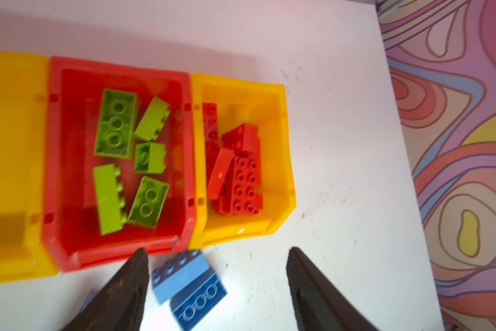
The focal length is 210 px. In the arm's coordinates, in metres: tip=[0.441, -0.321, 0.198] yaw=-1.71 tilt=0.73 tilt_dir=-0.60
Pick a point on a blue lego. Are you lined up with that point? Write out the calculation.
Blue lego: pixel (170, 278)
Where the gripper would land, going straight down: (164, 212)
Error right in the image: about 0.007 m
Error up in the image: about -0.064 m
Image right, in the arm's axes = (cos(yaw), sin(yaw)) = (cos(-1.71), sin(-1.71)) = (-0.139, -0.990)
Image up, in the arm's axes = (-sin(yaw), cos(yaw)) = (0.990, -0.139)
Move = error right * image right + error up * image up = 0.007 * (-0.139, -0.990) + (-0.064) * (0.990, -0.139) = (-0.064, 0.002) m
New position = tip + move = (0.441, -0.321) + (-0.064, 0.002) = (0.377, -0.319) m
Distance to move = sqrt((-0.064)^2 + 0.002^2) = 0.064 m
Lined up (within 0.02 m)? 0.064 >= 0.02, so no
